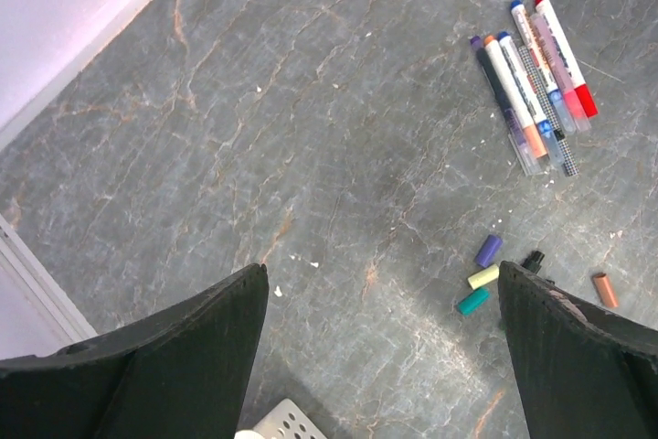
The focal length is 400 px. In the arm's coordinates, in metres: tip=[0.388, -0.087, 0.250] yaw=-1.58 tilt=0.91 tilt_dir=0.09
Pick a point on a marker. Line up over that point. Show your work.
Marker: at (529, 165)
Spot straight below the gripper: (414, 245)
Gap right in the picture: about 0.107 m
Gap up in the picture: about 0.075 m
Picture right, in the arm's axes = (cos(yaw), sin(yaw)) = (cos(-1.58), sin(-1.58)) = (-0.009, -1.000)
Picture up, in the arm's axes = (-sin(yaw), cos(yaw)) = (1.000, -0.009)
Move = gap right * picture right + gap up * picture up = 0.107 * (-0.009, -1.000) + 0.075 * (1.000, -0.009) = (0.074, -0.108) m
Target = tip + move = (0.388, -0.087) + (0.074, -0.108) = (0.462, -0.195) m
Length of the move = sqrt(0.074^2 + (-0.108)^2) = 0.131 m
Lined up to begin with (within 0.02 m)? 0.131 >= 0.02, so no
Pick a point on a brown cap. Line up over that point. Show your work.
Brown cap: at (601, 283)
Spot straight below the gripper: (414, 245)
Gap right in the picture: about 0.171 m
Gap up in the picture: about -0.034 m
Picture right, in the arm's axes = (cos(yaw), sin(yaw)) = (cos(-1.58), sin(-1.58)) = (-0.009, -1.000)
Picture up, in the arm's axes = (-sin(yaw), cos(yaw)) = (1.000, -0.009)
Move = gap right * picture right + gap up * picture up = 0.171 * (-0.009, -1.000) + (-0.034) * (1.000, -0.009) = (-0.036, -0.171) m
Target = tip + move = (0.388, -0.087) + (-0.036, -0.171) = (0.352, -0.258) m
Length of the move = sqrt((-0.036)^2 + (-0.171)^2) = 0.175 m
Lined up to begin with (within 0.02 m)? 0.175 >= 0.02, so no
